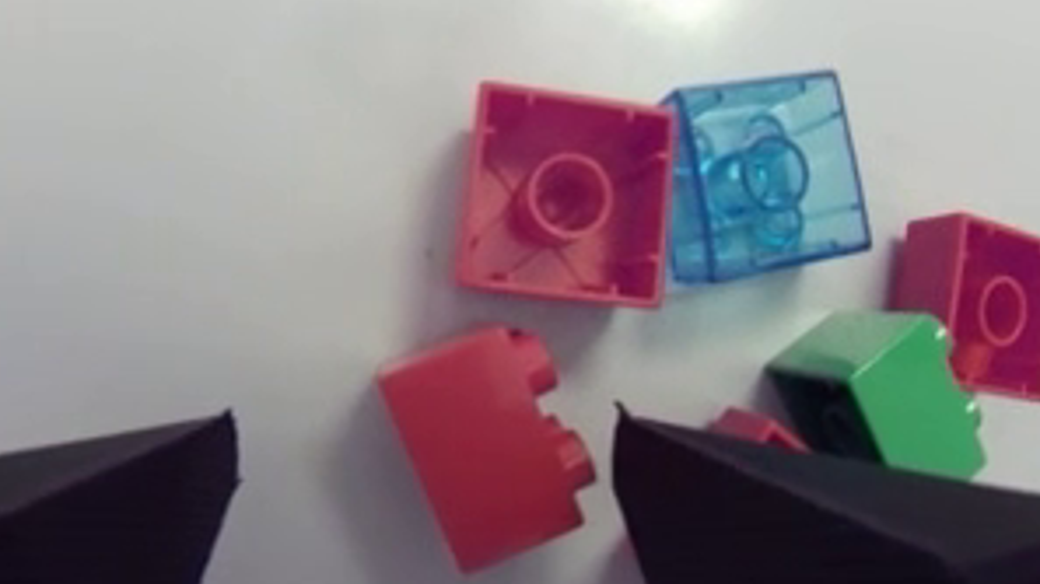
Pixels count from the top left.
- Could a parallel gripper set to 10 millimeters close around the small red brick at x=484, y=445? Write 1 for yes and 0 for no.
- 0
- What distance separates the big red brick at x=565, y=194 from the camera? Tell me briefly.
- Around 125 millimeters.
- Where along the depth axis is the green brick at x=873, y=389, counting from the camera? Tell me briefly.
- 109 millimeters from the camera.
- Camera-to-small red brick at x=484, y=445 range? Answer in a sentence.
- The small red brick at x=484, y=445 sits about 107 millimeters away.
